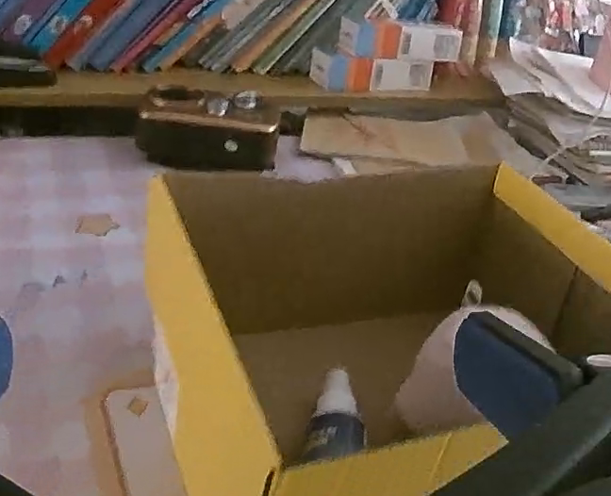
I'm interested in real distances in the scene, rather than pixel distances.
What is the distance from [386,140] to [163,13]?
28.5cm

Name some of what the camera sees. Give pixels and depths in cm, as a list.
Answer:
- dark label [335,426]: 34.4 cm
- yellow cardboard box [199,345]: 29.2 cm
- pink plush toy [432,375]: 34.3 cm
- dark small case [207,129]: 63.3 cm

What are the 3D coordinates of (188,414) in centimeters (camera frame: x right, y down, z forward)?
(-5.3, 7.8, 31.7)

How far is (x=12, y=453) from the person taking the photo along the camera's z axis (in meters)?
0.333

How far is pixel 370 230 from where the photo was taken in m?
0.441

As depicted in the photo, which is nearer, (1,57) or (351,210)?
(351,210)

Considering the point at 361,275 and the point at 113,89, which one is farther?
the point at 113,89

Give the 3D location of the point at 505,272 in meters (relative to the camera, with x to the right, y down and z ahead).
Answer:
(0.134, 0.018, 0.461)

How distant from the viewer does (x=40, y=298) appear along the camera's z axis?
45.2cm

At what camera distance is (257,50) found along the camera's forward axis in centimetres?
80.3

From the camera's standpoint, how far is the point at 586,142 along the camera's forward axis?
721 mm

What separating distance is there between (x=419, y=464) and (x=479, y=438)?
0.94 inches

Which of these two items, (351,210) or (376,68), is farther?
(376,68)

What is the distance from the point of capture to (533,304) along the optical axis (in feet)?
1.431

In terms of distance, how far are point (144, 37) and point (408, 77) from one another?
1.040 feet

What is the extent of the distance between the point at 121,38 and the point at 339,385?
0.519 m

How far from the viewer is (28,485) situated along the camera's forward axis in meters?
0.318

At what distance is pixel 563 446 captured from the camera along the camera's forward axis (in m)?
0.078
